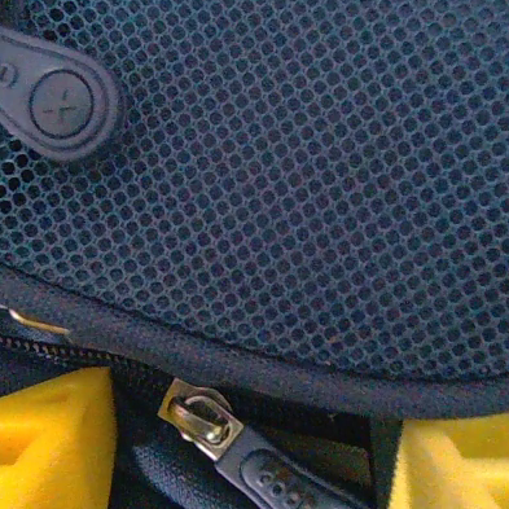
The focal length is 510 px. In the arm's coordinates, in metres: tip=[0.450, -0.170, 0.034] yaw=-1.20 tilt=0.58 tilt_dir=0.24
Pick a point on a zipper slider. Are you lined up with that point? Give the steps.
Zipper slider: at (276, 482)
Spot straight below the gripper: (246, 387)
Gap right in the picture ≈ 0.005 m
Gap up in the picture ≈ -0.013 m
Picture right, in the arm's axes = (cos(yaw), sin(yaw)) = (cos(-1.20), sin(-1.20)) = (0.362, -0.932)
Picture up, in the arm's axes = (-sin(yaw), cos(yaw)) = (0.932, 0.362)
Move = gap right × picture right + gap up × picture up = 0.005 × (0.362, -0.932) + (-0.013) × (0.932, 0.362) = (-0.010, -0.009) m
Goal = tip + move = (0.450, -0.170) + (-0.010, -0.009) = (0.440, -0.179) m
Distance to move = √((-0.010)² + (-0.009)²) = 0.013 m
Lined up (within 0.02 m)? 0.013 < 0.02, so yes
